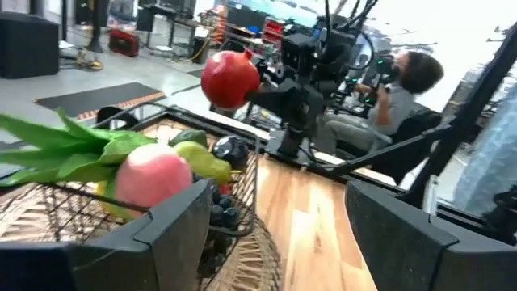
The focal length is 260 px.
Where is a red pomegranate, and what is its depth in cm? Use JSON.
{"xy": [230, 77], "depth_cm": 32.7}
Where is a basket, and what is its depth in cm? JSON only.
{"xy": [38, 204], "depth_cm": 36.1}
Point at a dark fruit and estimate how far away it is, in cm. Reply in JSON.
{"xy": [218, 215], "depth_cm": 27.6}
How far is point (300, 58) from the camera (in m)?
0.436
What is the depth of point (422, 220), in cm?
7.0
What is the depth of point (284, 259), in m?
0.409
